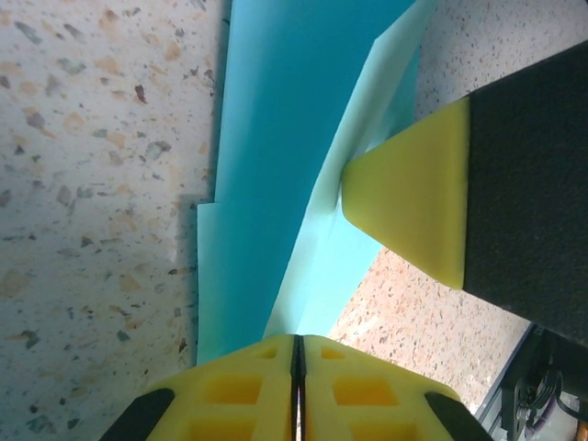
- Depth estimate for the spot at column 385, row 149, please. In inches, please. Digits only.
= 3.2
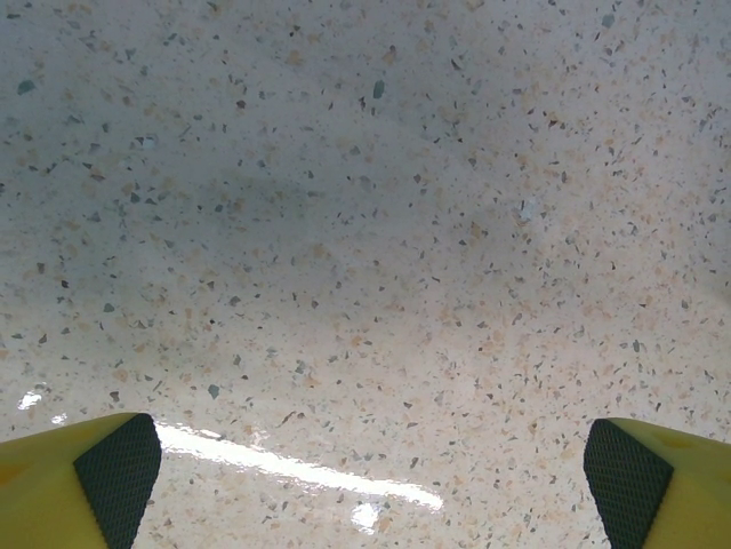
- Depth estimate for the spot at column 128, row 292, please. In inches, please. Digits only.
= 5.0
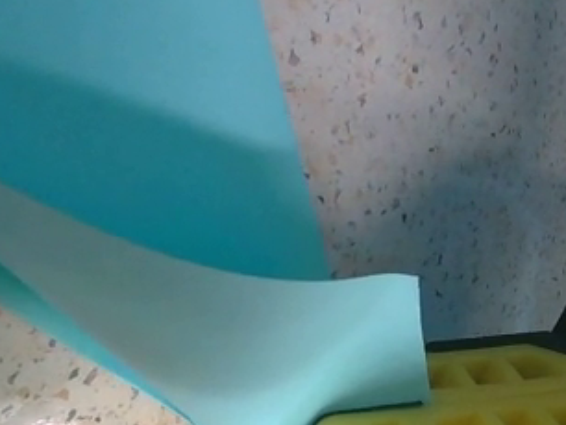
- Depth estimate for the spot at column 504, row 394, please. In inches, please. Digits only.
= 5.7
